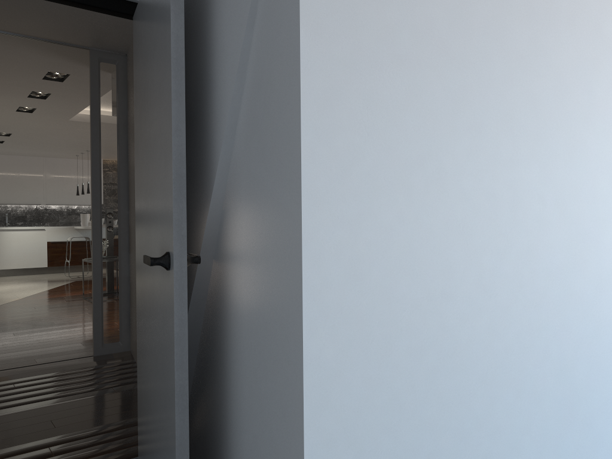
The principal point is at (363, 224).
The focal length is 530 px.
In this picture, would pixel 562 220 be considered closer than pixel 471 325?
No

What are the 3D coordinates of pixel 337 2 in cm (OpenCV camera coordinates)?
(-6, -52, 123)

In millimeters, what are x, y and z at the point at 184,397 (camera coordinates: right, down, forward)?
(-555, 536, 1631)

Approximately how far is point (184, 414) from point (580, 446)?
126cm

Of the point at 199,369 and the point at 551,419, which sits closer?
the point at 551,419

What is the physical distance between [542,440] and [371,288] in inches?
31.1

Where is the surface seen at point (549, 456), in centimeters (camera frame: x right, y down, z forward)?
(57, 71, 161)

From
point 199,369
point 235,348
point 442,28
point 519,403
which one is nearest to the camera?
point 442,28

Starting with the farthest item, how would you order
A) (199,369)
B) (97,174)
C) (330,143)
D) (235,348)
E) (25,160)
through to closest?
(25,160) > (97,174) > (199,369) > (235,348) > (330,143)

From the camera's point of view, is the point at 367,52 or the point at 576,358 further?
the point at 576,358

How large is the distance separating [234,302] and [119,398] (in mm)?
2095

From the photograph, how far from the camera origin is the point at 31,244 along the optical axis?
10896mm

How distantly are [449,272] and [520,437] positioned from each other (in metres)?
0.57

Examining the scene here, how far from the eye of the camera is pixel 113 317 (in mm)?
4380

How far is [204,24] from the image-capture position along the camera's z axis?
5.83 ft

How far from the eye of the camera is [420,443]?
136 cm

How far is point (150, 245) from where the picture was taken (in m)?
2.03

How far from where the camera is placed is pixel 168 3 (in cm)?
163

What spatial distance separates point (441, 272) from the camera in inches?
54.9

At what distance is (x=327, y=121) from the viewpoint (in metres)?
1.22

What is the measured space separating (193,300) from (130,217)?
2.68 metres

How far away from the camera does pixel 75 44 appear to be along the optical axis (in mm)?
4168

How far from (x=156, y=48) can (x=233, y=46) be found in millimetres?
466
